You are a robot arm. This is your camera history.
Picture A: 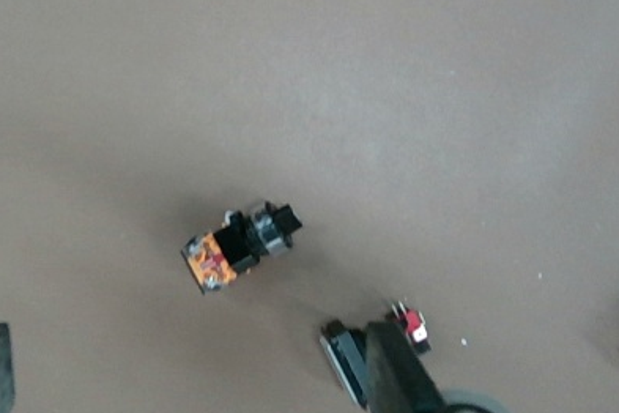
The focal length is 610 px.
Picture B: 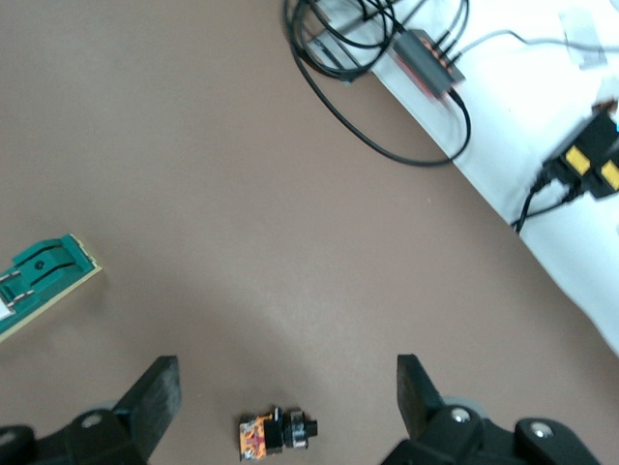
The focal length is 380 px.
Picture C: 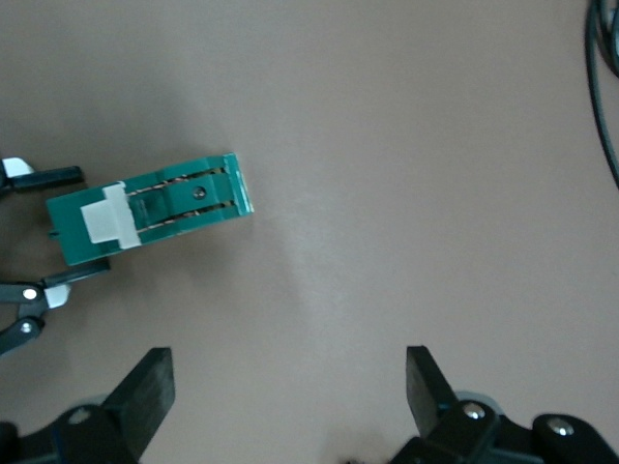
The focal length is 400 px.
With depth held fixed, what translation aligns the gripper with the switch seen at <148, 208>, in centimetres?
Left 9.3 cm / up 5.5 cm.
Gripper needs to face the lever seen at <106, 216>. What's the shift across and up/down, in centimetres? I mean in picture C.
Left 10.9 cm / up 5.2 cm.
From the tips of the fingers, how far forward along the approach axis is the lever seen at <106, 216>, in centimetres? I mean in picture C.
Around 7.3 cm.
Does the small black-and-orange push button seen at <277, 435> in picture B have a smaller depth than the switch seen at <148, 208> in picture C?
No.
